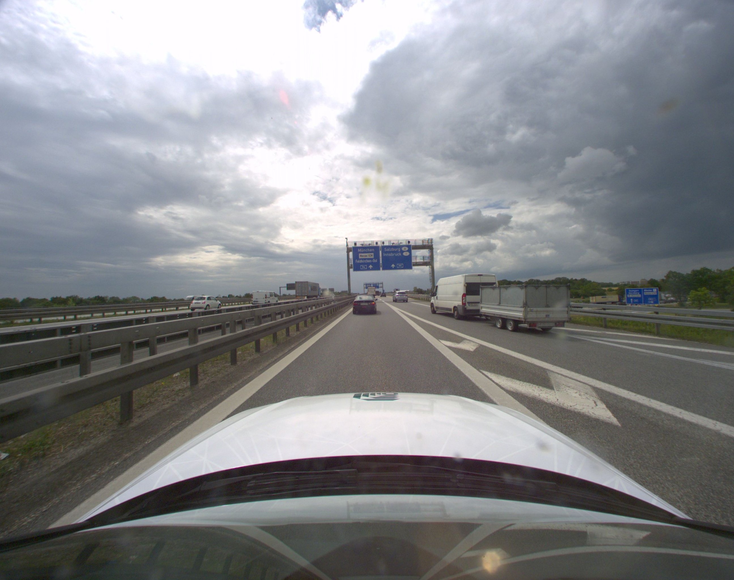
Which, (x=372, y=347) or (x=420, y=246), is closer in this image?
(x=372, y=347)

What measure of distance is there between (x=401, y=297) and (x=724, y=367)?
33859 mm

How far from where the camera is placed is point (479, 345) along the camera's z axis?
756cm

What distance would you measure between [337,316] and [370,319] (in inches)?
135

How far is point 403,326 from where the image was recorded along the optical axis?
39.4ft

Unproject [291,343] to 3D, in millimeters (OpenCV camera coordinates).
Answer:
(-2516, 1689, 8601)

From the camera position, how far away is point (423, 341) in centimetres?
816

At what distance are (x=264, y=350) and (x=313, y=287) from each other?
54315mm

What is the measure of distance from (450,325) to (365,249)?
36077 millimetres

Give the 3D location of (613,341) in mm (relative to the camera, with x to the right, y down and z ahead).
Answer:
(7225, 1582, 8209)

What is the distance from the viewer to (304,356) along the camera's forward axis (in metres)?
6.61

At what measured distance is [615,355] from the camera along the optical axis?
6.44 meters

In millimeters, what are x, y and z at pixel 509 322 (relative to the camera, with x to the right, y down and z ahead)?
(5327, 1317, 10647)

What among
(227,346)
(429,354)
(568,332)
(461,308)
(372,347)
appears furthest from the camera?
(461,308)

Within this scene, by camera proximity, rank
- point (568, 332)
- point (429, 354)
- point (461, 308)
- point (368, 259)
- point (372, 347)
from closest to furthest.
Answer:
point (429, 354) < point (372, 347) < point (568, 332) < point (461, 308) < point (368, 259)

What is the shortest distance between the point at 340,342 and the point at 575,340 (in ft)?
23.8

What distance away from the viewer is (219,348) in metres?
5.05

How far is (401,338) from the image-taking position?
8.82 m

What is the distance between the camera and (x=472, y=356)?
248 inches

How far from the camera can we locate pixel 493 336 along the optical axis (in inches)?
364

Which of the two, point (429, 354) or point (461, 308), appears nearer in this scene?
point (429, 354)

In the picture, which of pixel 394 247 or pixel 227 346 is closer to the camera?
pixel 227 346

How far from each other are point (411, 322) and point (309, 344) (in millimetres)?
6545
